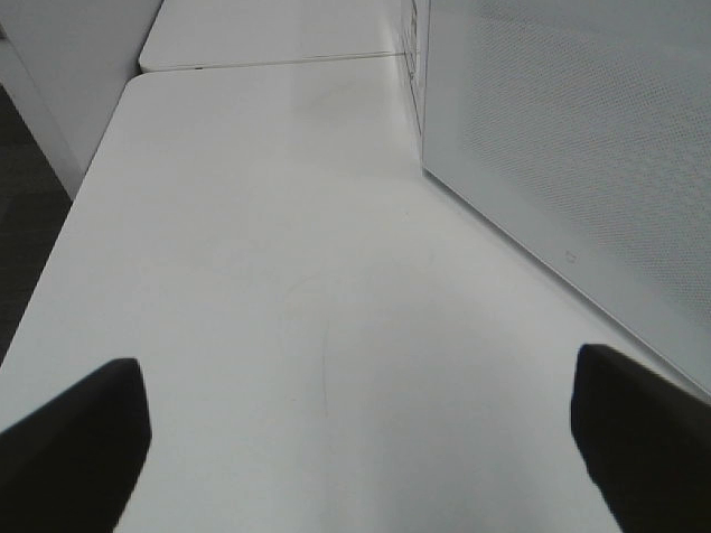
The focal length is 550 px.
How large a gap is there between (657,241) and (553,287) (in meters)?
0.111

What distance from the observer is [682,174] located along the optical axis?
0.979ft

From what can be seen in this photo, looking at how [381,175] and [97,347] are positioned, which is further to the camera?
[381,175]

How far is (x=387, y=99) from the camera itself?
24.21 inches

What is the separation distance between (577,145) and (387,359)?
0.196 metres

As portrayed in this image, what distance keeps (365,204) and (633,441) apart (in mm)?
424

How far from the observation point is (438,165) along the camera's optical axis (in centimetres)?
50.6

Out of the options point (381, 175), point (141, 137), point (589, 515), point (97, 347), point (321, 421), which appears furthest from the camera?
point (141, 137)

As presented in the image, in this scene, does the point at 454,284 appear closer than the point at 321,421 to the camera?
No

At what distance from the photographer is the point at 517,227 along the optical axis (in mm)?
453

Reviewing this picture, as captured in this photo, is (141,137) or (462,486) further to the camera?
(141,137)

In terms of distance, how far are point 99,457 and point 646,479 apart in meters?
0.095

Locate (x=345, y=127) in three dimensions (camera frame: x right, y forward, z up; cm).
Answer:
(-1.1, 58.8, 15.0)

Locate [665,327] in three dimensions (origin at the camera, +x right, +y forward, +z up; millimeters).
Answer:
(205, 372, -40)

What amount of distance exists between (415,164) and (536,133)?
7.08 inches

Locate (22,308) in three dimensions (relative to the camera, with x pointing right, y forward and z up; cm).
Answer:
(-80.7, 135.9, -10.1)

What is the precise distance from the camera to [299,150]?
0.568m

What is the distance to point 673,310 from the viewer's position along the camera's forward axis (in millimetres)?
356

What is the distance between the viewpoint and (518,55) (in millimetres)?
354

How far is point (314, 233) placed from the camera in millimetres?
493

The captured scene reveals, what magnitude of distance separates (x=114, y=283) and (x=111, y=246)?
4.6 cm

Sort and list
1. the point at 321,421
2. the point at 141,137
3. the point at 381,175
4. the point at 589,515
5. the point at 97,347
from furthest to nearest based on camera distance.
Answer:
the point at 141,137
the point at 381,175
the point at 97,347
the point at 321,421
the point at 589,515

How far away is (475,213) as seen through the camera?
0.496 metres
